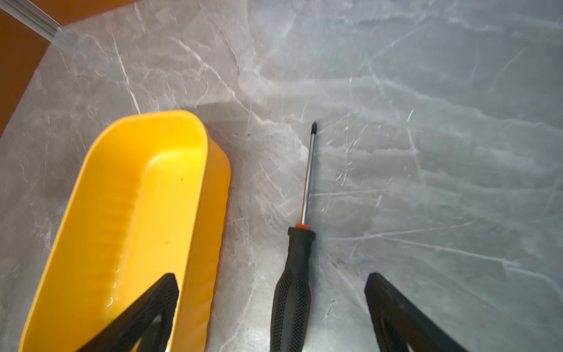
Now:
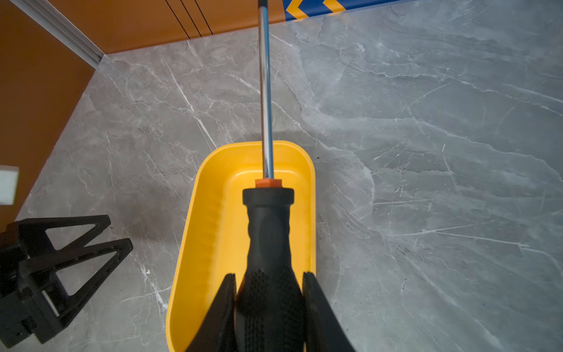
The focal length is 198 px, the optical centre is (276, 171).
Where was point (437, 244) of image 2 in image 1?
[383, 255]
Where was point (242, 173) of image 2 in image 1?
[160, 156]
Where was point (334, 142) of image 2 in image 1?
[270, 114]
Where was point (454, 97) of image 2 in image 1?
[434, 43]
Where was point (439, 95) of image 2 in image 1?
[414, 41]
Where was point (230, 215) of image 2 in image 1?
[144, 207]
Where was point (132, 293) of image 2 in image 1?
hidden
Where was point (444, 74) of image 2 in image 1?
[424, 11]
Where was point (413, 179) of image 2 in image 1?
[362, 162]
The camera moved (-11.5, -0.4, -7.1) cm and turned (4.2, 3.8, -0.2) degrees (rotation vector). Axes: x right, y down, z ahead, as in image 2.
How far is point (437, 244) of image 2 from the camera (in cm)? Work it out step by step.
Same point in image 1: (383, 255)
Lens distortion: small
With the camera's turn undone = (383, 255) rotated by (-4.2, -3.8, 0.2) degrees = (370, 270)
Disparity in x = 370 - 437 = -67 px
Pixels from centre = 370 - 276 = 94 px
Depth = (focal length × move right - pixels from centre × move ahead) / disparity = (198 × (-11.5) - 94 × (-7.1)) / (-67) = (-2277 - (-667.4)) / (-67) = -1609.6 / (-67) = 24.0 cm
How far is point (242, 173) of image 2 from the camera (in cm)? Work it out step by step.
Same point in image 1: (160, 156)
Lens distortion: small
With the camera's turn undone = (160, 156) rotated by (-4.2, -3.8, 0.2) degrees = (142, 170)
Disparity in x = 142 - 242 = -100 px
Pixels from centre = 142 - 276 = -134 px
Depth = (focal length × move right - pixels from centre × move ahead) / disparity = (198 × (-11.5) - (-134) × (-7.1)) / (-100) = (-2277 - 951.4) / (-100) = -3228.4 / (-100) = 32.3 cm
